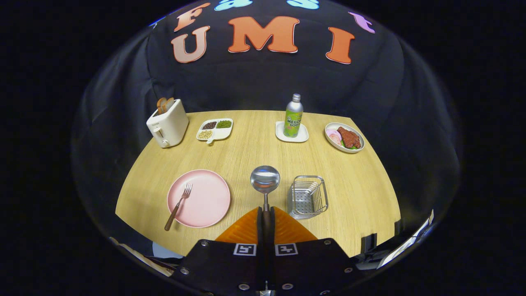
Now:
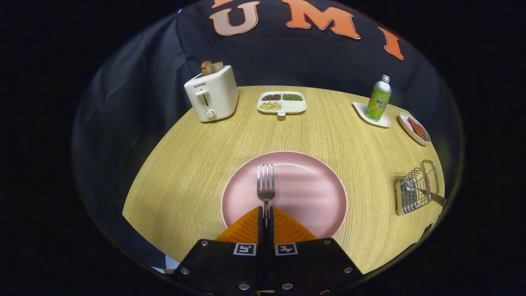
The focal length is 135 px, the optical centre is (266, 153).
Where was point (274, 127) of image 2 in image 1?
[204, 151]
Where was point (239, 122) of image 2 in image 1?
[184, 148]
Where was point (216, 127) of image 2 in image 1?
[170, 152]
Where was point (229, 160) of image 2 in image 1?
[175, 175]
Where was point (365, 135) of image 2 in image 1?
[273, 153]
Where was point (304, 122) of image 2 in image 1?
[225, 146]
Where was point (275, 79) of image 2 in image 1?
[221, 104]
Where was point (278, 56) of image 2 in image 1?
[222, 84]
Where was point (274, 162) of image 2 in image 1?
[196, 176]
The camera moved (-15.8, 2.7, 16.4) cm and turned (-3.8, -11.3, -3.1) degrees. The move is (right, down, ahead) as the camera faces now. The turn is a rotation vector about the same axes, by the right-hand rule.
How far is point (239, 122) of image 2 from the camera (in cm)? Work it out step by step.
In image 1: (184, 148)
Lens distortion: too large to triangulate
Estimated depth ≈ 37.6 cm
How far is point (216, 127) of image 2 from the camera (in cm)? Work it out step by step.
In image 1: (170, 152)
Lens distortion: too large to triangulate
Estimated depth ≈ 36.9 cm
